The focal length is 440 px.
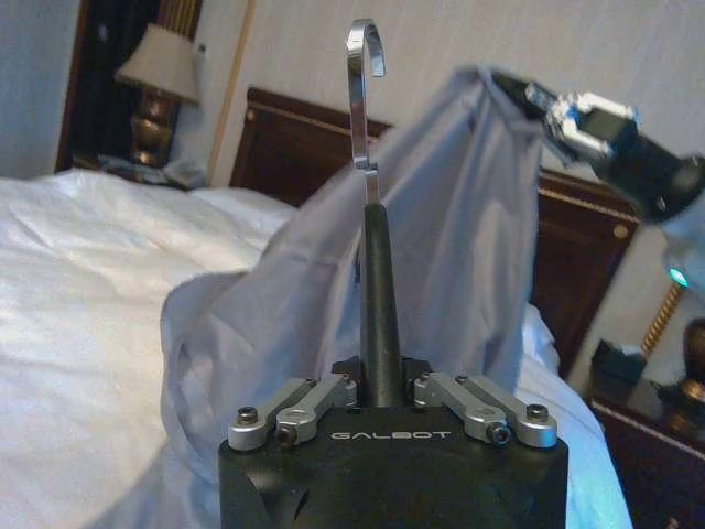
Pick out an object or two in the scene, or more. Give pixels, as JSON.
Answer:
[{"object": "hook-topped hanger", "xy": [369, 165]}]

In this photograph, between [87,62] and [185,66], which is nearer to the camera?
[185,66]

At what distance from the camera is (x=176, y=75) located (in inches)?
89.98

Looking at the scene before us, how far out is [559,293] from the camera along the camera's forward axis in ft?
5.609

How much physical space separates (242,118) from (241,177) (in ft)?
1.143

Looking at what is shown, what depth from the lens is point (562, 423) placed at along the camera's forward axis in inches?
32.39

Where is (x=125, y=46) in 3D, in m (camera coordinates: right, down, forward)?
(-1.690, -1.647, 3.172)

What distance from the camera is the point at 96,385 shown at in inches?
23.07

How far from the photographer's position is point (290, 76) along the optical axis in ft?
7.426

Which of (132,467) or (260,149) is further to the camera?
(260,149)

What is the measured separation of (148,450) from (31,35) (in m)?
3.530

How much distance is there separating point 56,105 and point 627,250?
3.729 m

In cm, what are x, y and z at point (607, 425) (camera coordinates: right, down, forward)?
(71.4, 43.9, 121.4)

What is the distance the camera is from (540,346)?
146.1cm

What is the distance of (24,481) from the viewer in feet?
1.370

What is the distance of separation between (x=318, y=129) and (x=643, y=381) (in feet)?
5.659

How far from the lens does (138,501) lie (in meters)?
0.437

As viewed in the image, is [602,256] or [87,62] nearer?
[602,256]
